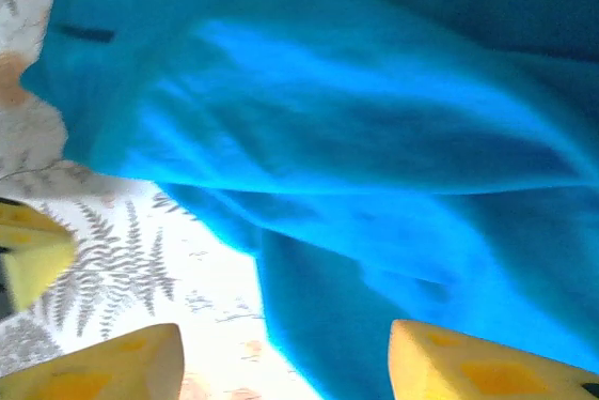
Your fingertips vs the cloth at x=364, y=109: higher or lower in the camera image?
lower

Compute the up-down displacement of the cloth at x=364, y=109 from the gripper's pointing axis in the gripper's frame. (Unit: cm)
up 4 centimeters

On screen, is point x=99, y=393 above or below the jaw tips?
below

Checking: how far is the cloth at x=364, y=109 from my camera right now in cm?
14 centimeters

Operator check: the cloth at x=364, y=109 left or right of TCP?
right

